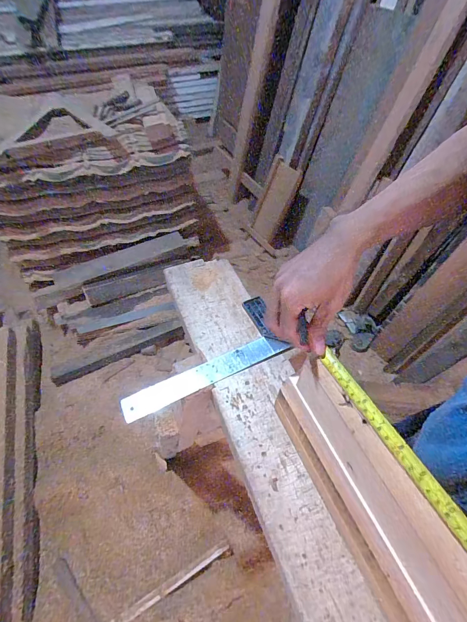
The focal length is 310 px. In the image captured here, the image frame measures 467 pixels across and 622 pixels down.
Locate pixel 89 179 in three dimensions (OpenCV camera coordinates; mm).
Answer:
(-603, -552, 1277)

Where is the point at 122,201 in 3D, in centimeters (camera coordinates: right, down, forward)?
(-50.4, -49.9, 138.8)

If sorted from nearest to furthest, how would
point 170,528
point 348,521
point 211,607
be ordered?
point 348,521
point 211,607
point 170,528

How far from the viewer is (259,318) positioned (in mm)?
578

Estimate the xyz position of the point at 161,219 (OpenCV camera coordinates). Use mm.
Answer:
(-359, -457, 1520)

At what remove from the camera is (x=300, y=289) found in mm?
323

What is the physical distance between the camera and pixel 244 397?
49.8 centimetres

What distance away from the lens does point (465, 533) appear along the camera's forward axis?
0.251 m

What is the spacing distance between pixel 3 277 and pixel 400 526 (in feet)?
5.593

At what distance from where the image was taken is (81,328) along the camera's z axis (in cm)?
135.6

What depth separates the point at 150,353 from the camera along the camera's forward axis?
1.396 m

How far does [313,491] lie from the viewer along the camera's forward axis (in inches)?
16.46

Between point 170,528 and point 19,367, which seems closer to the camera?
point 170,528

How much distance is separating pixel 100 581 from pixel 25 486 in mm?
394

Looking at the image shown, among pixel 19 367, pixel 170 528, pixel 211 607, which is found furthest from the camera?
pixel 19 367

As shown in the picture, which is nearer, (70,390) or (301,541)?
(301,541)

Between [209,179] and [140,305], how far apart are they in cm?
71.2

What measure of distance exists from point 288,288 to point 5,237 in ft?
4.828

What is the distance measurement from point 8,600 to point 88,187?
4.620 feet

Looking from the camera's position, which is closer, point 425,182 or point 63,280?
point 425,182

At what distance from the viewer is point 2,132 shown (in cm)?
122.5

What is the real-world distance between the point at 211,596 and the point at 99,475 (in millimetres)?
515

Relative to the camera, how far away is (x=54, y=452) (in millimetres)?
1134
